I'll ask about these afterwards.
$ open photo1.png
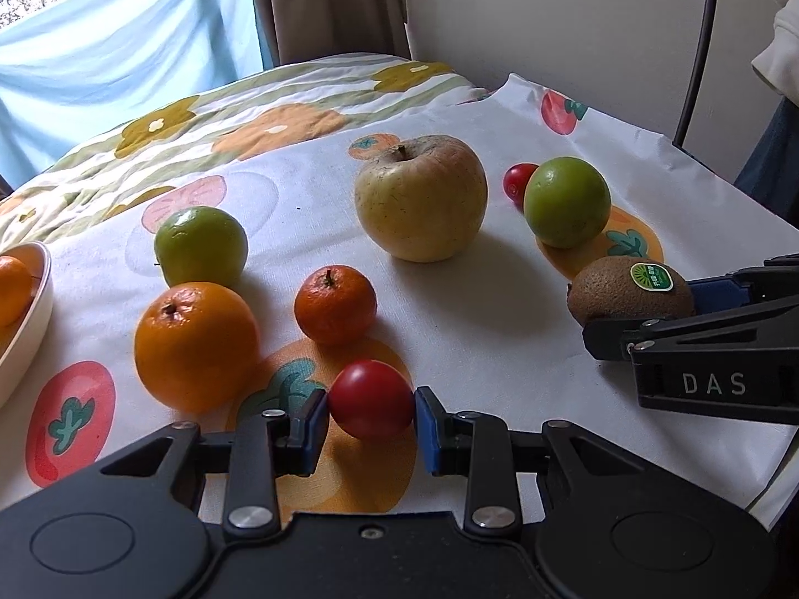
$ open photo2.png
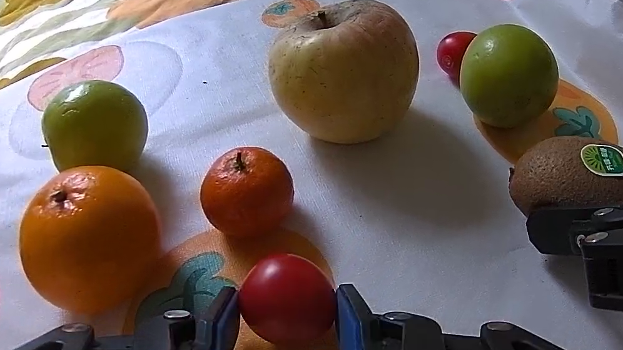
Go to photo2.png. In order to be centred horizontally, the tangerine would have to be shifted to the right.
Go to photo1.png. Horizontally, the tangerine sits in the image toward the left.
